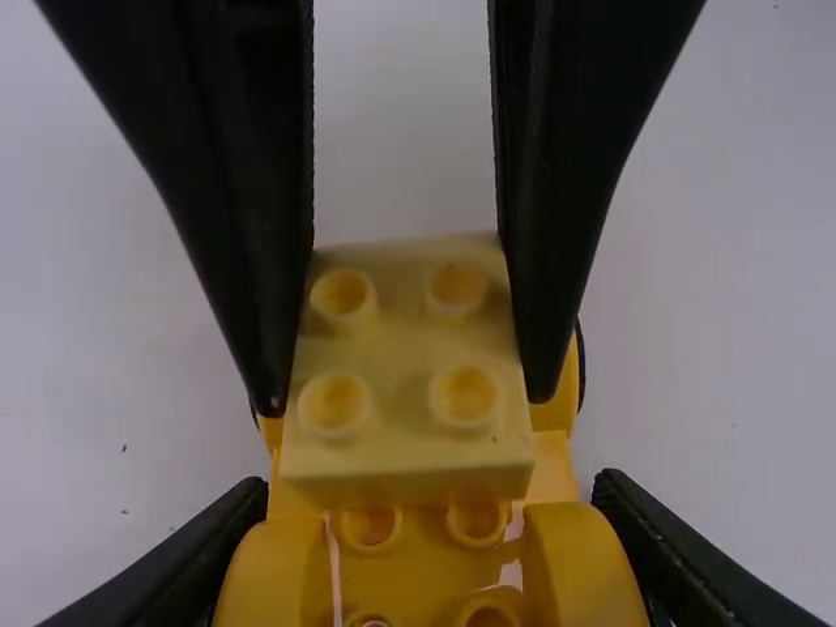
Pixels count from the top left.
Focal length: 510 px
* **sideways move to the pale yellow block at (399, 388) (cm; positive means right):** -0.5
* **the pale yellow block at (399, 388) distance from viewpoint (cm):** 6.9
